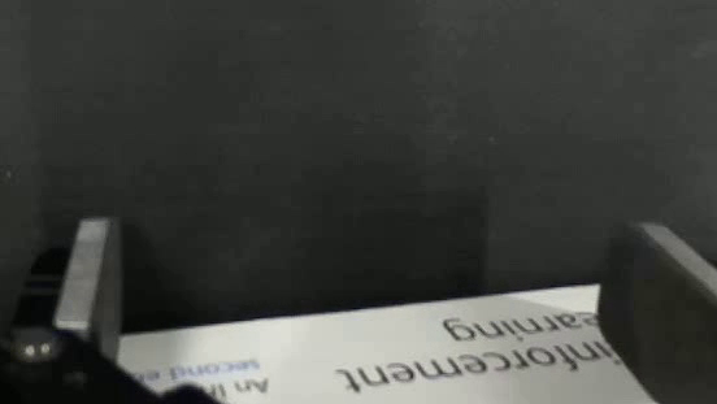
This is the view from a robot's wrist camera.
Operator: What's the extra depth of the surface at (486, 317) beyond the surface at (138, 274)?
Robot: 2.4 centimetres.
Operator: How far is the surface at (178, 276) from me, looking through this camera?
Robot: 16.0 centimetres.
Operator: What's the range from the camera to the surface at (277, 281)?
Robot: 16.8 centimetres.
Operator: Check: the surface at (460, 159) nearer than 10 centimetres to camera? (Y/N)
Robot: N.
